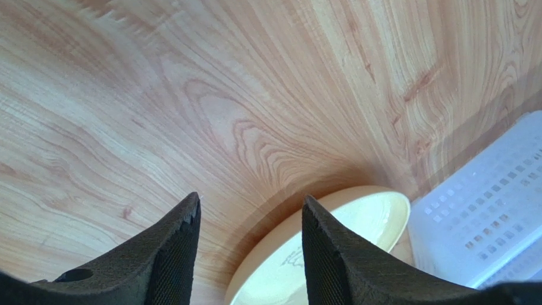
camera range to pixel (x=194, y=18) = 160 mm
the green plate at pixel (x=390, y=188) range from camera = not in the image
sensor-to-yellow plate at pixel (x=273, y=287) distance = 380 mm
